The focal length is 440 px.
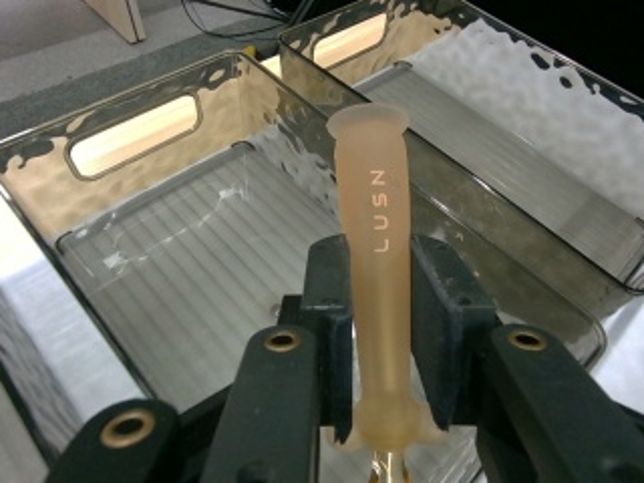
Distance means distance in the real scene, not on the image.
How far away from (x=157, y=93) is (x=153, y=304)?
0.124m

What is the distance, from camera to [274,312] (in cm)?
25.6

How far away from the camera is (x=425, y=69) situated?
39.9 cm

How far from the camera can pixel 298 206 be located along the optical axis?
30.4 centimetres

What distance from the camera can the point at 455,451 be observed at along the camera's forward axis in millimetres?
219

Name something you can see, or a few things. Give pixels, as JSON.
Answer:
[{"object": "pale peach utensil handle", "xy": [381, 252]}]

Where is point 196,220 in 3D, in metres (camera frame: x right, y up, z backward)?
(-0.082, 0.014, -0.291)

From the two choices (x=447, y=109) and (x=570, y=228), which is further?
(x=447, y=109)

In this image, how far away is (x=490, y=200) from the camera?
22.3cm

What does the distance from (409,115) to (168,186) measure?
0.662ft

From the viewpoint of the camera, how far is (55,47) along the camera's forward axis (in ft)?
4.901

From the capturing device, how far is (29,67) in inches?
56.09

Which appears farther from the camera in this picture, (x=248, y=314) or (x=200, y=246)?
(x=200, y=246)

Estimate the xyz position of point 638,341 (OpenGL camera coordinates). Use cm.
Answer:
(19.8, -6.2, -26.1)

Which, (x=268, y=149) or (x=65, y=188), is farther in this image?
(x=268, y=149)

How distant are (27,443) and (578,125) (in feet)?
1.285

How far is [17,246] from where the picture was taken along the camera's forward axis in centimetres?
27.1

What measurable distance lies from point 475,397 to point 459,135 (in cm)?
31.8
